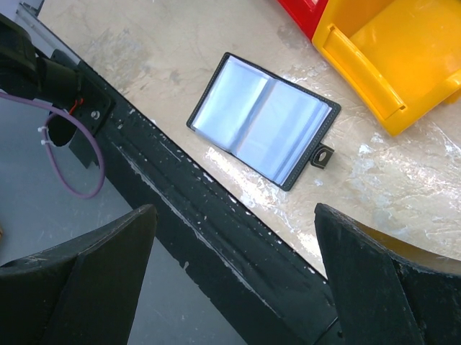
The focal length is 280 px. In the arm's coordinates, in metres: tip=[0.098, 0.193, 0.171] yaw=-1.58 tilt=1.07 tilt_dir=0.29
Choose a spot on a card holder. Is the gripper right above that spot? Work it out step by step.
Card holder: at (268, 121)
Spot straight below the gripper: (309, 210)
Error right in the picture ≈ -0.038 m
Error up in the picture ≈ 0.094 m
Picture right, in the arm's axes = (cos(yaw), sin(yaw)) = (cos(-1.58), sin(-1.58)) = (-0.009, -1.000)
Picture up, in the arm's axes = (-sin(yaw), cos(yaw)) = (1.000, -0.009)
Move = error right * picture right + error up * picture up = -0.038 * (-0.009, -1.000) + 0.094 * (1.000, -0.009) = (0.094, 0.037) m
Goal = tip + move = (0.098, 0.193) + (0.094, 0.037) = (0.192, 0.230) m
Length of the move = sqrt(0.094^2 + 0.037^2) = 0.101 m
Lined up (within 0.02 m)? 0.101 >= 0.02, so no
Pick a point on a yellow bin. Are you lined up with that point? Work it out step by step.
Yellow bin: at (394, 48)
Spot straight below the gripper: (309, 210)
Error right in the picture ≈ 0.086 m
Error up in the picture ≈ 0.148 m
Picture right, in the arm's axes = (cos(yaw), sin(yaw)) = (cos(-1.58), sin(-1.58)) = (-0.009, -1.000)
Picture up, in the arm's axes = (-sin(yaw), cos(yaw)) = (1.000, -0.009)
Move = error right * picture right + error up * picture up = 0.086 * (-0.009, -1.000) + 0.148 * (1.000, -0.009) = (0.147, -0.087) m
Goal = tip + move = (0.098, 0.193) + (0.147, -0.087) = (0.245, 0.106) m
Length of the move = sqrt(0.147^2 + (-0.087)^2) = 0.171 m
Lined up (within 0.02 m)? 0.171 >= 0.02, so no
